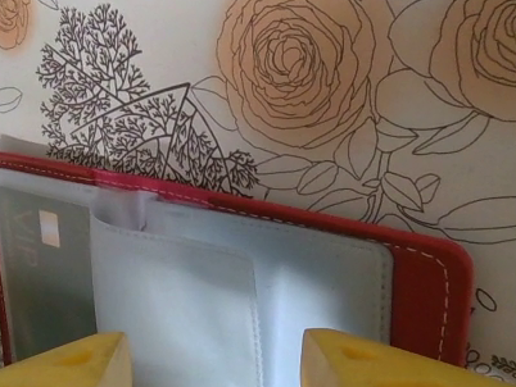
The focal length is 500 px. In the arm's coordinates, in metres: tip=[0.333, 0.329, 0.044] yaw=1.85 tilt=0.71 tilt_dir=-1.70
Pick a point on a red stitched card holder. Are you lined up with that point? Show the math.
Red stitched card holder: pixel (430, 277)
Where the gripper would land if lowered vertically: (270, 314)
Offset right in the picture ≈ 0.030 m
Offset up in the picture ≈ 0.013 m
Picture right, in the arm's axes = (cos(yaw), sin(yaw)) = (cos(1.85), sin(1.85)) = (-0.276, 0.961)
Picture up, in the arm's axes = (-sin(yaw), cos(yaw)) = (-0.961, -0.276)
Move = offset right × picture right + offset up × picture up = 0.030 × (-0.276, 0.961) + 0.013 × (-0.961, -0.276) = (-0.021, 0.025) m
New position = tip + move = (0.333, 0.329) + (-0.021, 0.025) = (0.312, 0.354) m
Distance to move = √((-0.021)² + 0.025²) = 0.033 m
Lined up (within 0.02 m)? 0.033 ≥ 0.02, so no
